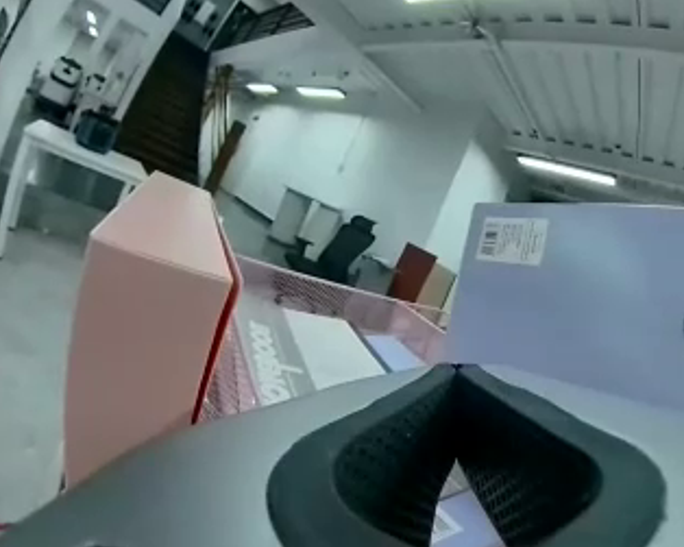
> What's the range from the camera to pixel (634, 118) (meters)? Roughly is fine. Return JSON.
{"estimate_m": 1.9}
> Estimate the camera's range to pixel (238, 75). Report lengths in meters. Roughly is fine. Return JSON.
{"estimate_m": 5.6}
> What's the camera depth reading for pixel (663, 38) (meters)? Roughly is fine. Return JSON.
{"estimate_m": 1.0}
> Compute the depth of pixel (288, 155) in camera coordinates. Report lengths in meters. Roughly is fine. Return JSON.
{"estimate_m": 5.3}
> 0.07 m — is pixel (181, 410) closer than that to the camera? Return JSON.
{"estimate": false}
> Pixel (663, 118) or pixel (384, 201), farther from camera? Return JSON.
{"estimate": "pixel (384, 201)"}
